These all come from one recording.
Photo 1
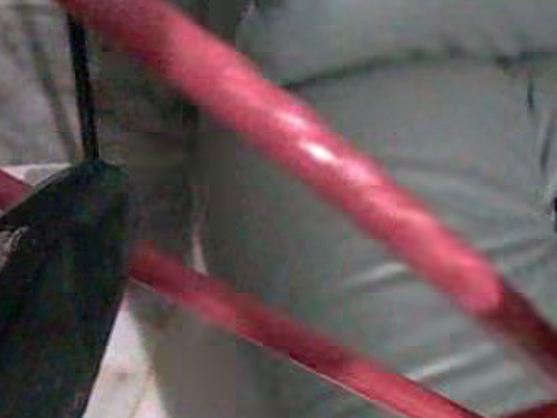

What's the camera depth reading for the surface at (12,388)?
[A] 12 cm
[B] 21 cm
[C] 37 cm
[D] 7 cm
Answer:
[D] 7 cm
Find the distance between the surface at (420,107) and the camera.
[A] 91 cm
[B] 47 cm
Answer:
[B] 47 cm
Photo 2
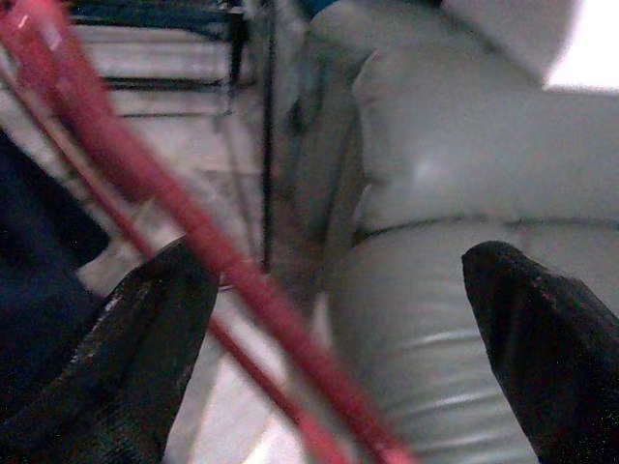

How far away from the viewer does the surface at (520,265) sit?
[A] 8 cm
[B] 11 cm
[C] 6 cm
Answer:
[A] 8 cm
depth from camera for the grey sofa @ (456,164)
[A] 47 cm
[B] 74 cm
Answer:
[A] 47 cm
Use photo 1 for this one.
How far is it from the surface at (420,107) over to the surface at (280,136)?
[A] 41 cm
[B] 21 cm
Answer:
[A] 41 cm
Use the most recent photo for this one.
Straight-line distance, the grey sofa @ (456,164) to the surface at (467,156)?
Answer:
2 cm
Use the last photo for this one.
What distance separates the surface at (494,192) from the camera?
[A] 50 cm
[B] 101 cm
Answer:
[A] 50 cm
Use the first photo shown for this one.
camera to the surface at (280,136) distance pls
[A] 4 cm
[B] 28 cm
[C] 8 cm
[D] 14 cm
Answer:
[C] 8 cm
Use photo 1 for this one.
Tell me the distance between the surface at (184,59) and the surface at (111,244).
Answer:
3 cm
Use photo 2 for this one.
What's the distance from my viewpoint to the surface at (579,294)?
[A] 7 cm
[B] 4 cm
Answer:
[A] 7 cm
